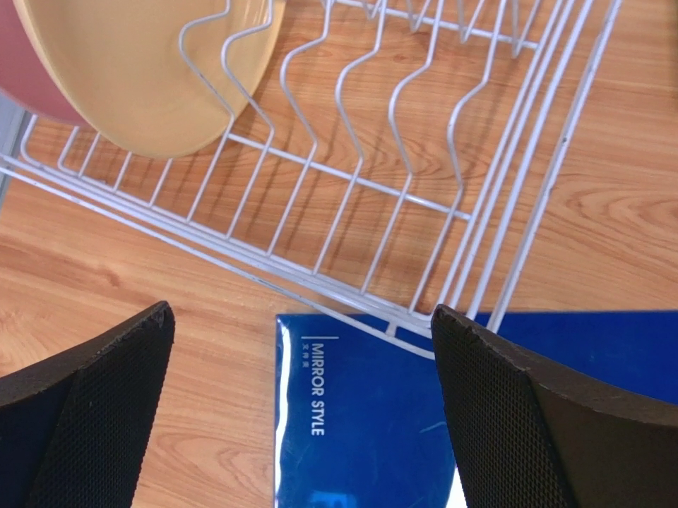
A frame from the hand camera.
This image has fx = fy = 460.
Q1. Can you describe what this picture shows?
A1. A white wire dish rack holding plates stands on a wood-grain surface beside a glossy blue folder, with two dark gripper fingers reaching in from the bottom.

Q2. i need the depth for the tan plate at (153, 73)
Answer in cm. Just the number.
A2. 24.4

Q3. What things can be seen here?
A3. A white wire rack, a tan plate, a pinkish-red plate, a blue folder, a wood-grain surface and two dark gripper fingers.

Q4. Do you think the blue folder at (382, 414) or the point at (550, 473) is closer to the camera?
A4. point at (550, 473)

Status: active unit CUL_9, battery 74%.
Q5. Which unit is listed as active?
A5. CUL_9

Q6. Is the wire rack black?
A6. No, it's white.

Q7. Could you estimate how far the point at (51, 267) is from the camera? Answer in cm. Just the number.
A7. 31.9

